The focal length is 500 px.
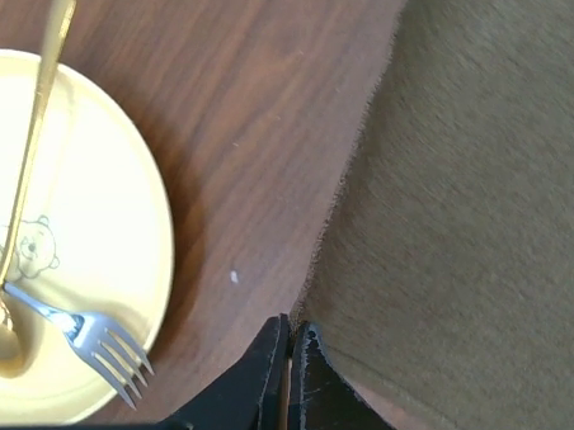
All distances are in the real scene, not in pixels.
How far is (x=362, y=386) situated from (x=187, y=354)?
0.312 ft

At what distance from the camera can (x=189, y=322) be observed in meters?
0.266

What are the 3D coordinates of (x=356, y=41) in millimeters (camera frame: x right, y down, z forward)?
(35, -86, 251)

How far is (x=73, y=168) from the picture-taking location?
272 millimetres

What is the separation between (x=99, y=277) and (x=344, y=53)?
17.3 centimetres

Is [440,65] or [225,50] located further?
[225,50]

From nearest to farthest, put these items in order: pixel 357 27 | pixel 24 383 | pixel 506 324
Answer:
pixel 506 324 < pixel 357 27 < pixel 24 383

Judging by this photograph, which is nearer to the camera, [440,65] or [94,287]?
[440,65]

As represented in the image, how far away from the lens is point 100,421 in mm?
275

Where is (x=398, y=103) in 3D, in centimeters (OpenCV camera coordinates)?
(5.5, -5.5, 24.5)

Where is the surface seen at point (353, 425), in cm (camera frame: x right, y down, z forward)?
(1.0, 3.2, 7.3)

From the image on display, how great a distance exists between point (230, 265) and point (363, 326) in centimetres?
7.6

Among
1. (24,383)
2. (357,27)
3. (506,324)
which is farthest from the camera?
(24,383)

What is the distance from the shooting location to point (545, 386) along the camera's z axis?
22.5cm

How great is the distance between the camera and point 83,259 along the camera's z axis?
10.73 inches

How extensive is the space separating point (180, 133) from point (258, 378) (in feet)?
0.644

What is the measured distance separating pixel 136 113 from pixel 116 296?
0.098 metres

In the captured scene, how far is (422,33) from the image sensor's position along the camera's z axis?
244mm

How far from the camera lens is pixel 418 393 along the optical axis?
23.8 cm

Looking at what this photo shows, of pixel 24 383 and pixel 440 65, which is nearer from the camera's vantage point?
pixel 440 65

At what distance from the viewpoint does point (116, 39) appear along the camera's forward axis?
0.916 ft

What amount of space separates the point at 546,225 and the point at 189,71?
0.196 metres

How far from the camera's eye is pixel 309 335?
12.5 cm
